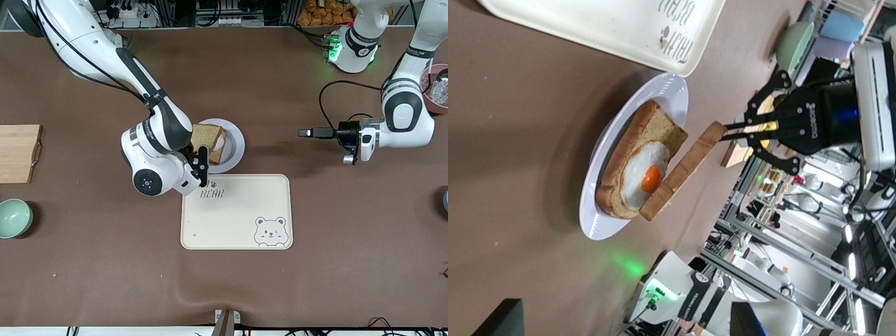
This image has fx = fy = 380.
Operator: Depth of the spot at pixel x=453, y=164 from the viewer, in centimeters? Roughly is fine. Reply in plain English.
Robot: In camera coordinates, the spot at pixel x=453, y=164 has a depth of 24 centimetres.
Operator: What's the camera depth reading for the egg slice at x=646, y=166, in centimeters? Roughly is fine. Reply in plain English.
Robot: The estimated depth of the egg slice at x=646, y=166 from the camera is 44 centimetres.
Operator: Work out which of the spot at pixel x=663, y=79 and the spot at pixel x=863, y=77 is closer to the camera. Reply in plain English.
Robot: Comparing the spot at pixel x=663, y=79 and the spot at pixel x=863, y=77, the smaller distance from the camera belongs to the spot at pixel x=863, y=77.
Operator: How far are the spot at pixel x=779, y=75 and the egg slice at x=646, y=166 from each other, in centimeters? Roughly is fine. Reply in plain English.
Robot: Straight-line distance, the spot at pixel x=779, y=75 to the egg slice at x=646, y=166: 18 centimetres.
Operator: What's the distance to the spot at pixel x=559, y=166 from the camera position, in centimeters? Roughly is fine. Reply in plain English.
Robot: The camera sees the spot at pixel x=559, y=166 at a depth of 36 centimetres.
